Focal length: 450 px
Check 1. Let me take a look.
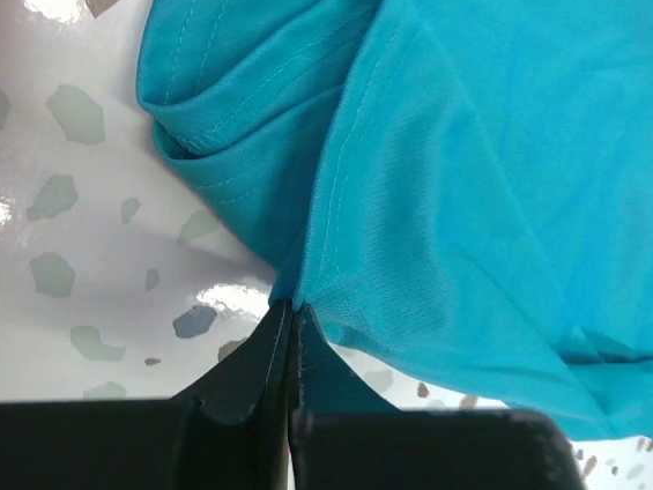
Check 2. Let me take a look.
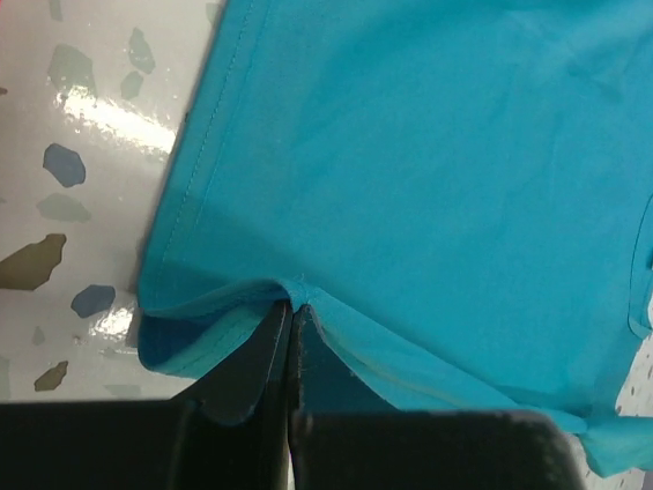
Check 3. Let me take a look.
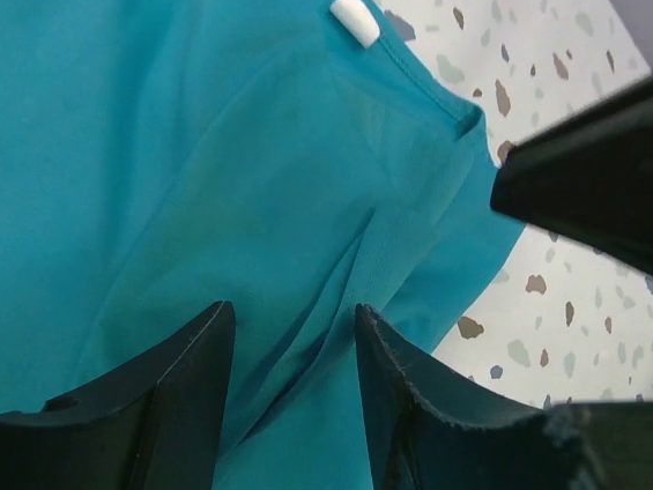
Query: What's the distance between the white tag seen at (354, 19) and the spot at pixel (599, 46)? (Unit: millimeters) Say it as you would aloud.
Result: two hundred forty-two millimetres
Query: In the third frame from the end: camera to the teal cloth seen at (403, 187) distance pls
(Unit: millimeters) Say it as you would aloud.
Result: one hundred sixty-four millimetres
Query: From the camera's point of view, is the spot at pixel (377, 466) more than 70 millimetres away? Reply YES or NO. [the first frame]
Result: NO
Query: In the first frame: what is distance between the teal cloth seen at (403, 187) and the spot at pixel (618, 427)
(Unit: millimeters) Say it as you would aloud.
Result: two hundred twenty-seven millimetres
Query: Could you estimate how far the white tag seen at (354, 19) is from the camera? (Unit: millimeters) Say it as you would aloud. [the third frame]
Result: two hundred seven millimetres
